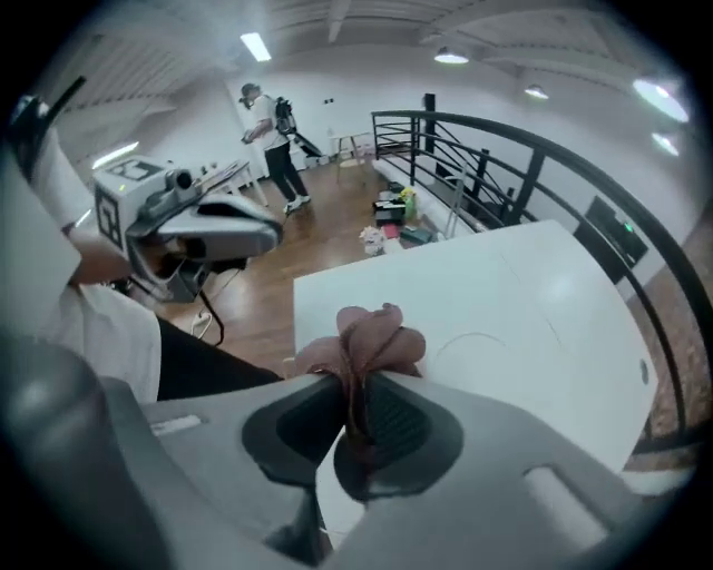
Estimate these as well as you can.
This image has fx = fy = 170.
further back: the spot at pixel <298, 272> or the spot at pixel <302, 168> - The spot at pixel <302, 168>
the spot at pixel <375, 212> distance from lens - 1.77 meters
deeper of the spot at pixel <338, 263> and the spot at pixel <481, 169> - The spot at pixel <481, 169>
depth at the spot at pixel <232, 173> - 1.62 meters
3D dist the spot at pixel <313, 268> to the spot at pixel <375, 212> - 0.95 meters
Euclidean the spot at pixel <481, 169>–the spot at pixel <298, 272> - 4.65 meters
